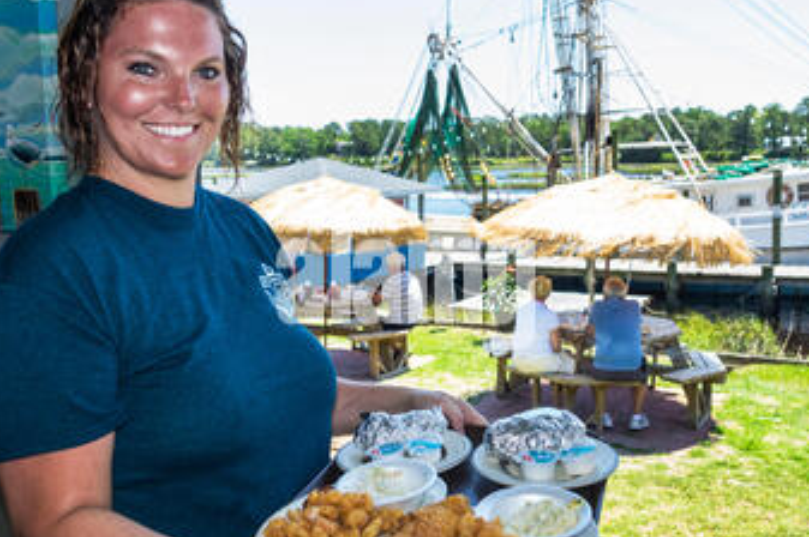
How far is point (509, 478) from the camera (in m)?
1.007
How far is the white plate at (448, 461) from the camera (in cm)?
108.7
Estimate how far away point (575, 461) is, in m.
0.996
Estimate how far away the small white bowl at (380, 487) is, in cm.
98.6
